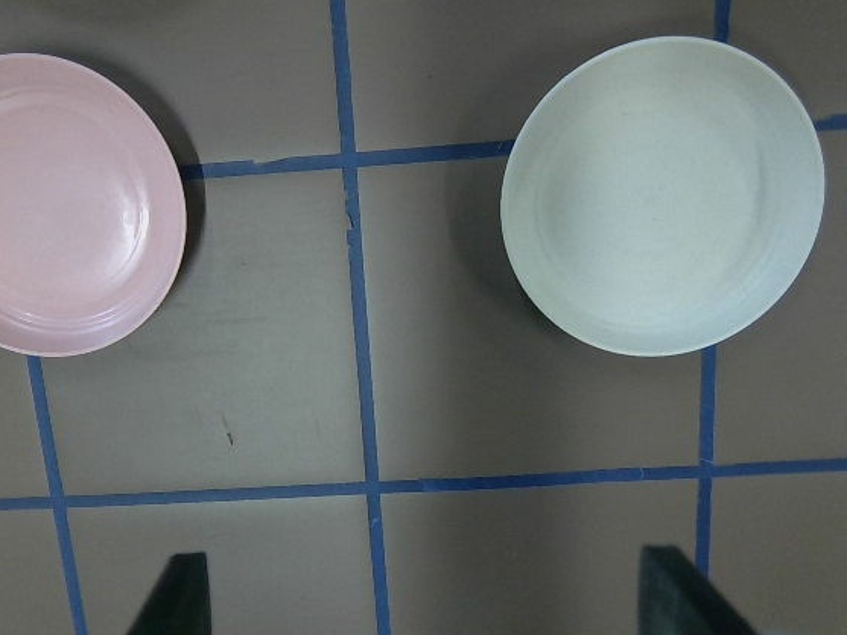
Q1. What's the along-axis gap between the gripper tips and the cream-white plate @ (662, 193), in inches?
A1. 12 inches in the pointing direction.

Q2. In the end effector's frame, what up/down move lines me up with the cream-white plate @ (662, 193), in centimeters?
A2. Move the gripper 10 centimeters up.

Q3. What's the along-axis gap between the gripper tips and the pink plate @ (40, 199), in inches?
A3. 13 inches in the pointing direction.

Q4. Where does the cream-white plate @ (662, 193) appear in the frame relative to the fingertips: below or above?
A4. In the frame, the cream-white plate @ (662, 193) is above the fingertips.

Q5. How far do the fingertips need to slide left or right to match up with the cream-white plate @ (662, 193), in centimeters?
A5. Looks like 18 centimeters to the right.

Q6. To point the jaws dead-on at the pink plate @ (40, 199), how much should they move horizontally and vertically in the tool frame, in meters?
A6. Move the gripper 0.24 meters to the left and 0.10 meters up.

